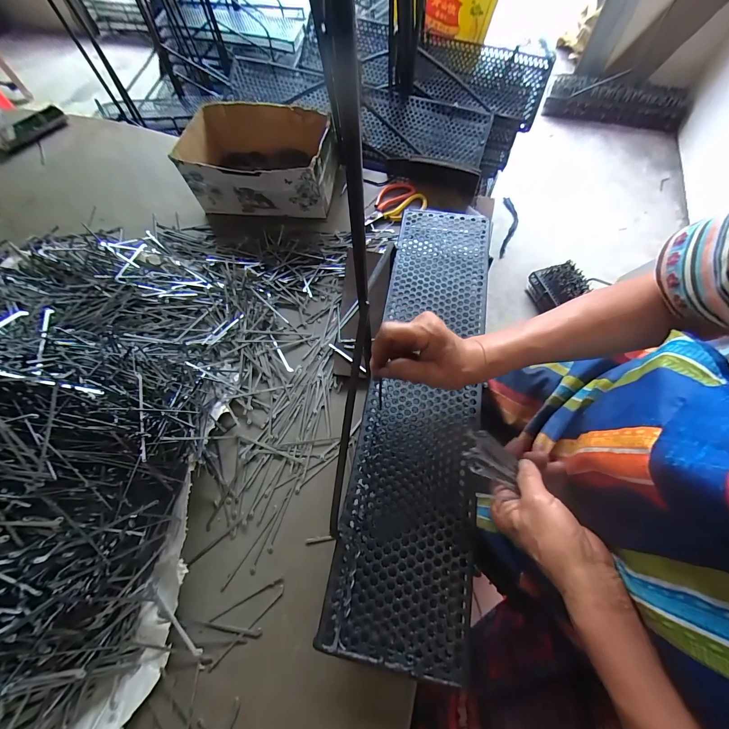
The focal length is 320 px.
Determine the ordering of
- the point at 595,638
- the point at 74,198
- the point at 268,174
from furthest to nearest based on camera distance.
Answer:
the point at 74,198 > the point at 268,174 > the point at 595,638

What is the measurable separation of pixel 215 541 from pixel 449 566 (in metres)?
0.304

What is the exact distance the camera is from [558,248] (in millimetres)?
1355

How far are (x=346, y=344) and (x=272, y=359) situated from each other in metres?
0.127

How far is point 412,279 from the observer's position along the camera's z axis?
49.3 cm

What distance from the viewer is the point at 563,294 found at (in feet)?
3.591

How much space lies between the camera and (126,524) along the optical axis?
377mm

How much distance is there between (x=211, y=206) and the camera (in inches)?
27.34

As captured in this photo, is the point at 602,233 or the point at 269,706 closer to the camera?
the point at 269,706

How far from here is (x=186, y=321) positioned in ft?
1.866

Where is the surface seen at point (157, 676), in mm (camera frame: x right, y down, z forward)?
(-234, 354, 366)

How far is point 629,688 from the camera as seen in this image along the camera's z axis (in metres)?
0.222

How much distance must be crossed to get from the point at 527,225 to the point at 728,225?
1320 millimetres

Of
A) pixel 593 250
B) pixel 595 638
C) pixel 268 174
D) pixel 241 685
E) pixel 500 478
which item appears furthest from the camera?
pixel 593 250

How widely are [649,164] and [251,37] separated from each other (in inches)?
76.72

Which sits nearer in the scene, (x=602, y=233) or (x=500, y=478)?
(x=500, y=478)

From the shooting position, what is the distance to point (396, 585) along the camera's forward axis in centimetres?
33.2

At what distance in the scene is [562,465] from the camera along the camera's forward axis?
325mm

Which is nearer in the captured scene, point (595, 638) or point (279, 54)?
point (595, 638)

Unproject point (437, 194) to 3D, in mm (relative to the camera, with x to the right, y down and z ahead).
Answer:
(170, -397, 755)

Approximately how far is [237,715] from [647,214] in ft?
6.487

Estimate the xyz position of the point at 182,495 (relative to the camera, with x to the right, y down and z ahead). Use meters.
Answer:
(-0.238, 0.171, 0.421)

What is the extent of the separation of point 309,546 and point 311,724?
170 mm
